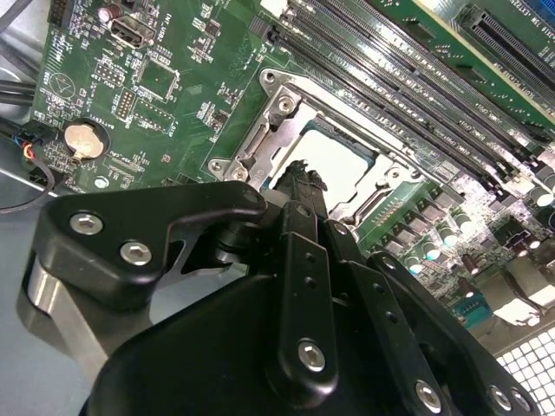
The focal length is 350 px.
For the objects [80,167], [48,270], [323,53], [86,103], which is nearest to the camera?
[48,270]

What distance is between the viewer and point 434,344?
3.72 inches

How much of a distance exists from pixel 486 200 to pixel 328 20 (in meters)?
0.134

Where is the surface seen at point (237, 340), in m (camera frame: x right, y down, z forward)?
(-0.008, 0.026, 0.067)

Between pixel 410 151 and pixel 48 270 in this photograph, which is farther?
pixel 410 151

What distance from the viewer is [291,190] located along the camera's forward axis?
5.44 inches

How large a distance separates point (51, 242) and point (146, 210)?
2.2 cm

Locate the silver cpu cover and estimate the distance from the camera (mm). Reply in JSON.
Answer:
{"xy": [282, 109], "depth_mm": 163}

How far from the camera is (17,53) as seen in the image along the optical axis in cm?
17.6

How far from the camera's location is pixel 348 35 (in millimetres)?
148

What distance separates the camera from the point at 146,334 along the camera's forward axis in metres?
0.061

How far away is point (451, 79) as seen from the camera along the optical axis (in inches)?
6.17

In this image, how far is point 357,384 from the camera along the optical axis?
0.069m

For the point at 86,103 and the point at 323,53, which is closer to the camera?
the point at 323,53

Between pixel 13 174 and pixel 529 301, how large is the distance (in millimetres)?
308

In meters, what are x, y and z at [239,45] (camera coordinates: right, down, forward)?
(-0.016, -0.073, 0.155)

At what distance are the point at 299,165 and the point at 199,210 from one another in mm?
79

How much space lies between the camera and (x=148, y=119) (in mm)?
177
